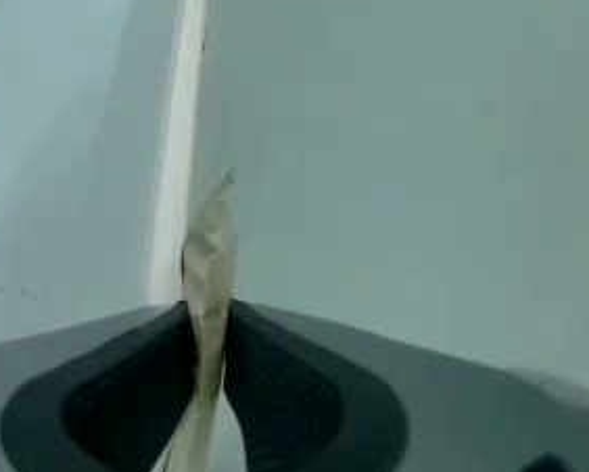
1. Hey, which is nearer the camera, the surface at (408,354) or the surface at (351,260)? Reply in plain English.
The surface at (408,354) is closer to the camera.
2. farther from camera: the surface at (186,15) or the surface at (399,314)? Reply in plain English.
The surface at (186,15) is further.
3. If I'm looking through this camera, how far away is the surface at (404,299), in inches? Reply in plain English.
14.6 inches, roughly.
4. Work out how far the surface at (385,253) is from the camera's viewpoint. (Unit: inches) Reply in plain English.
Around 14.9 inches.
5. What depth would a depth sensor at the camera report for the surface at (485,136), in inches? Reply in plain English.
That's 14.7 inches.
